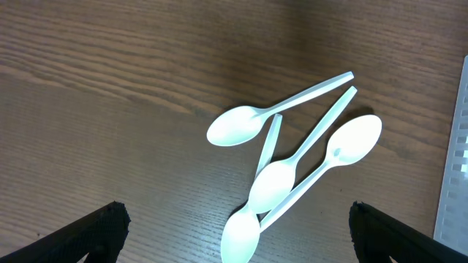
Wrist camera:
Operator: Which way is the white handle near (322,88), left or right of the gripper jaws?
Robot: Right.
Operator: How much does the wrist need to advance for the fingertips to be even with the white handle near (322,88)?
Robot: 0.176m.
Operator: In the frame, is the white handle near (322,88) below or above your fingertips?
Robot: Above.
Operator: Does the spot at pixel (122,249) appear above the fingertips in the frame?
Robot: No.
